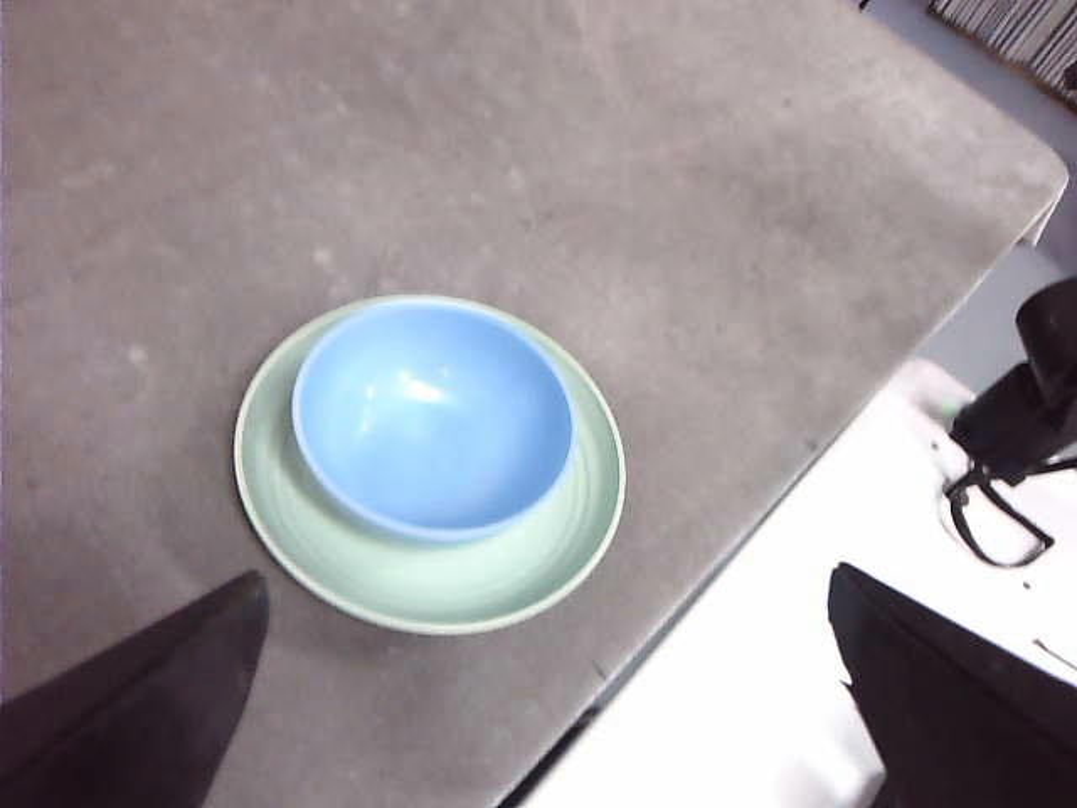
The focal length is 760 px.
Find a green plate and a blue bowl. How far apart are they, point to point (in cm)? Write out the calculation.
Green plate: pixel (483, 584), depth ≈ 38.0 cm
Blue bowl: pixel (431, 413), depth ≈ 43.2 cm
Difference across the image ≈ 9.2 cm
Depth difference = 43.2 - 38.0 = 5.2 cm
Distance = √(difference across the image² + depth difference²) = √(9.2² + 5.2²) = 10.6 cm
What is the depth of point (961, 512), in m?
0.503
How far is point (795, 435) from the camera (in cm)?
50.7
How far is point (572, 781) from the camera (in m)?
0.351
